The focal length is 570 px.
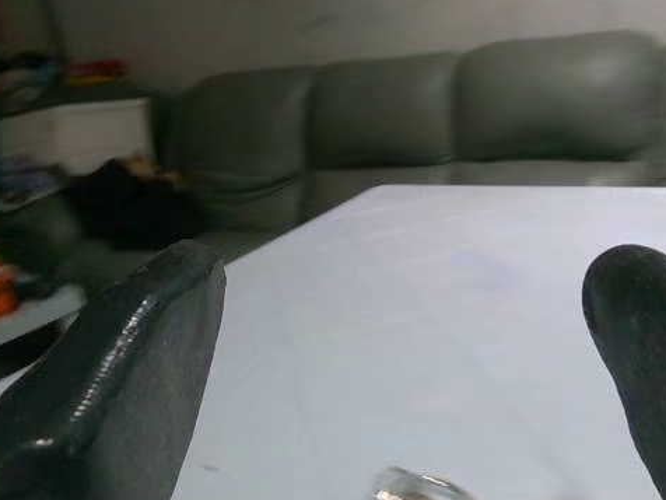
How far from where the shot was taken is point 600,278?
9.5 cm

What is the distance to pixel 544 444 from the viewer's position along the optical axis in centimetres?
27.0

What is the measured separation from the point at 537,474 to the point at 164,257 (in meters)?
0.223

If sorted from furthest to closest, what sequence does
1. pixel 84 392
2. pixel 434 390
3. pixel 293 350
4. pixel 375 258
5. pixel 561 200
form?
pixel 561 200 > pixel 375 258 > pixel 293 350 > pixel 434 390 > pixel 84 392

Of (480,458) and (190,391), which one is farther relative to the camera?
(480,458)

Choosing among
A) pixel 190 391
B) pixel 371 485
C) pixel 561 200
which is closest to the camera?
pixel 190 391

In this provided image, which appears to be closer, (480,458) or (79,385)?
(79,385)

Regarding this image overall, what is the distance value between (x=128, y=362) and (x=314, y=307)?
1.326 feet

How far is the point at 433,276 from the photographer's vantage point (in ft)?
1.669

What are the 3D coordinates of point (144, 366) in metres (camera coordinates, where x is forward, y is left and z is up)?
(0.068, 0.022, -0.014)

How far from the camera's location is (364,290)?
19.35 inches

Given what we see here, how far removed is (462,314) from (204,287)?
35.9 centimetres

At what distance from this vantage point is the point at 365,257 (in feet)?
1.927

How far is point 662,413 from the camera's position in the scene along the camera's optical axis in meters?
0.077

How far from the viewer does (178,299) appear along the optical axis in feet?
0.257

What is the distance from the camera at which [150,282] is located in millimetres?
78

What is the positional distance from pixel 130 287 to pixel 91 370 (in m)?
0.016

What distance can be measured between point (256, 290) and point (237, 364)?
0.138 m

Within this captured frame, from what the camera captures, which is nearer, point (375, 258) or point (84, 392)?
point (84, 392)

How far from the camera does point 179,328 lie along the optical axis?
0.079 metres

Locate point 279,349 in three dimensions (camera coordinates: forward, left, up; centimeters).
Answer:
(40.1, 3.7, -6.9)

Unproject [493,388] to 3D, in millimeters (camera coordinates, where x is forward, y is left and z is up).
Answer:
(327, -93, -80)
